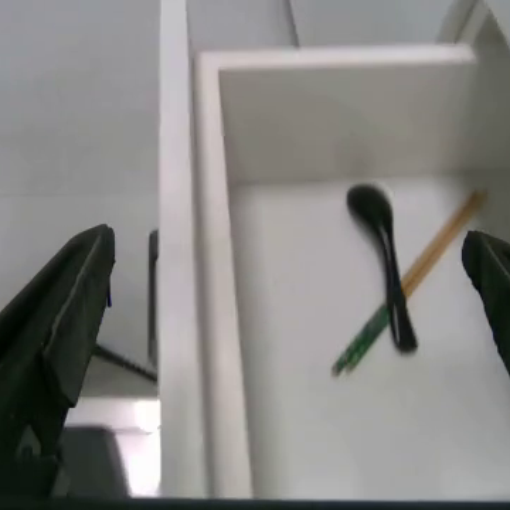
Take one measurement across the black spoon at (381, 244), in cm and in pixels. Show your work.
Actual size ≈ 15.0 cm
Endpoints: (361, 185), (416, 346)
Apparent size = √((416 − 361)² + (346 − 185)²) = 170 px
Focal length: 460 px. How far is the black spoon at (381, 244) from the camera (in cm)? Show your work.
Distance = focal length × actual size ÷ apparent size = 460 × 15.0 ÷ 170 = 40.6 cm
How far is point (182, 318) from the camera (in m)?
0.230
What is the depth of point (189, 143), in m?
0.273
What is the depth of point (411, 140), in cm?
39.9
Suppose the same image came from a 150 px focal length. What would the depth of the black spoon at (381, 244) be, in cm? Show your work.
Distance = focal length × actual size ÷ apparent size = 150 × 15.0 ÷ 170 = 13.2 cm
